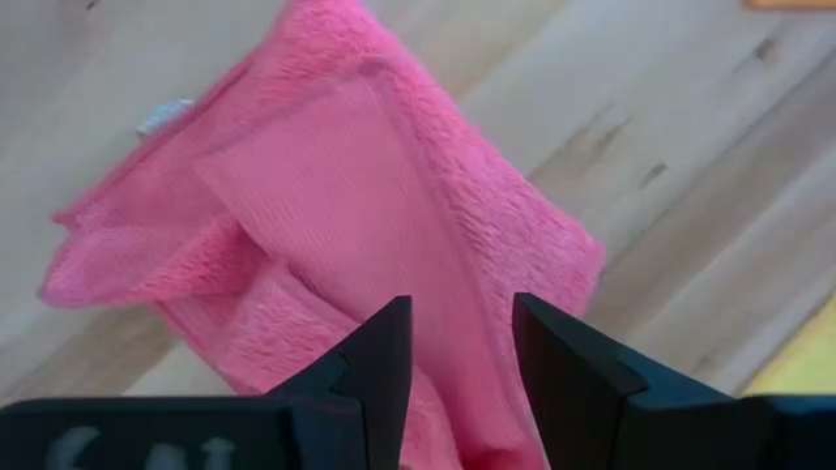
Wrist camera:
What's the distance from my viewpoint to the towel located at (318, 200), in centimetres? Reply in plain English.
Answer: The depth is 14.2 centimetres.
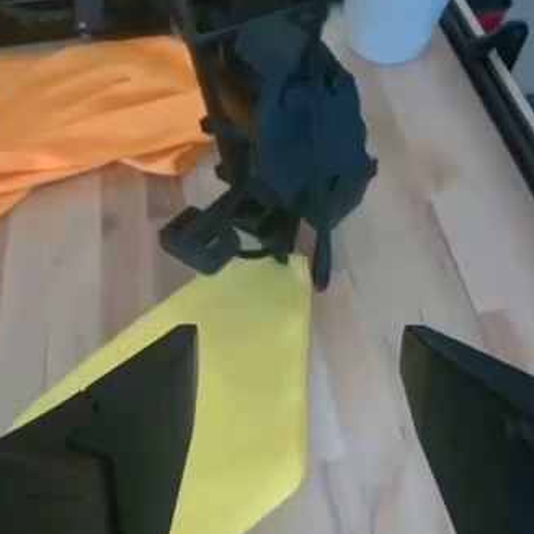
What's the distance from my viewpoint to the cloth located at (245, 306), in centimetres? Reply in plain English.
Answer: The depth is 43.3 centimetres.
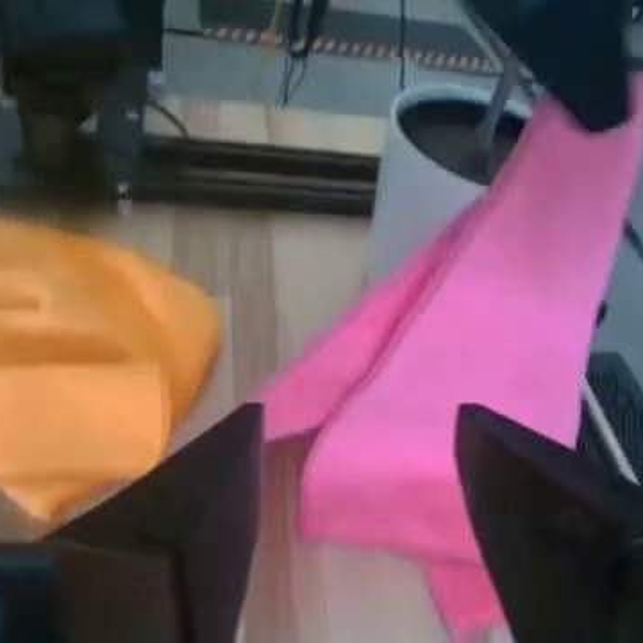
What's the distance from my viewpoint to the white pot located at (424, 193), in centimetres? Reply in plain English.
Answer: The depth is 36.3 centimetres.
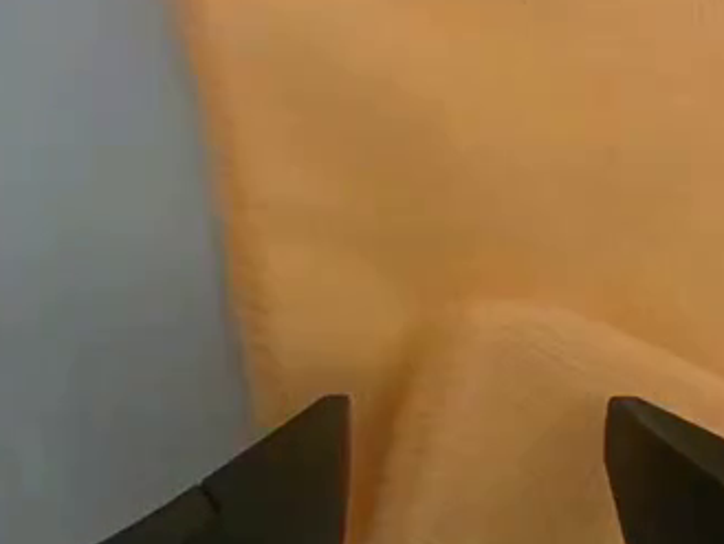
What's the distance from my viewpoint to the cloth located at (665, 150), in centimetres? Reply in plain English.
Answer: The depth is 13.5 centimetres.
